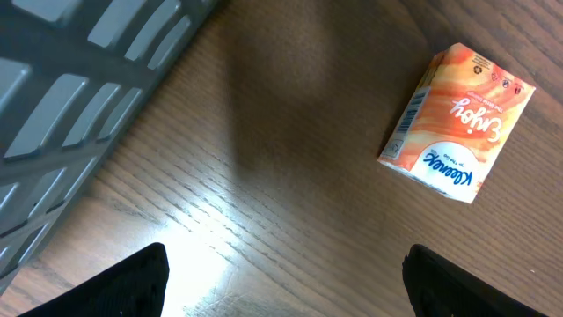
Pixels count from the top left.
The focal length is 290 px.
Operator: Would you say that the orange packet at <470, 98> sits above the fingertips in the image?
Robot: Yes.
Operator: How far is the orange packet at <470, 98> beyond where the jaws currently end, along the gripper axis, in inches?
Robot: 3.2 inches along the approach axis.
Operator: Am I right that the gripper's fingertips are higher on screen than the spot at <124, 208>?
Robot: No.
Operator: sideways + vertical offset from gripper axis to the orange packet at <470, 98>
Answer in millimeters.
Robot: It's 101 millimeters to the right and 34 millimeters up in the gripper's frame.
